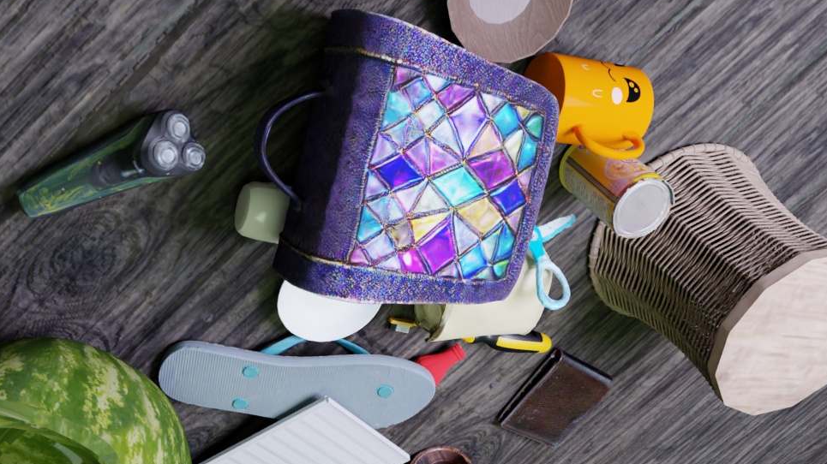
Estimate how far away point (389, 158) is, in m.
0.556
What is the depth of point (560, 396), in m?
0.930
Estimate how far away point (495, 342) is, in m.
0.830
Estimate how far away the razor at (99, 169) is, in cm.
60.3
